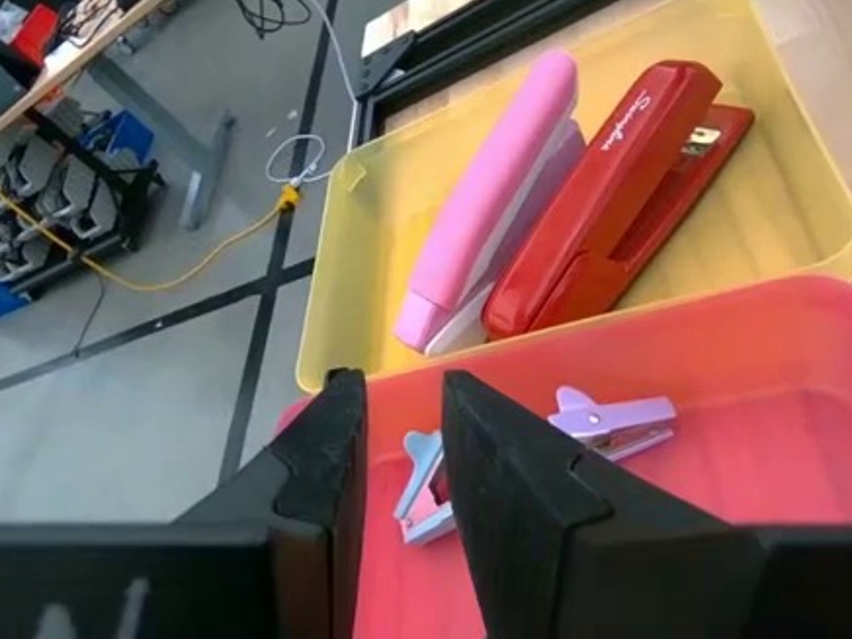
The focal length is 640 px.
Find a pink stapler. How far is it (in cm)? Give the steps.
Location: (528, 157)
Edges: (422, 352), (574, 61)
Span in pixels = √((574 - 422)² + (352 - 61)²) = 328 px
Real span ≈ 17.2 cm
Depth = focal length × real span / span in pixels = 640 × 17.2 / 328 = 33.6 cm
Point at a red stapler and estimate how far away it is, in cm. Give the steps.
Location: (667, 137)
Edges: (567, 180), (658, 247)
Span in pixels = √((658 - 567)² + (247 - 180)²) = 113 px
Real span ≈ 5.8 cm
Depth = focal length × real span / span in pixels = 640 × 5.8 / 113 = 32.8 cm
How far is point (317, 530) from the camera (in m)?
0.06
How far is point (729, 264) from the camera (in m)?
0.30
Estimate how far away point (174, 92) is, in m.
3.77
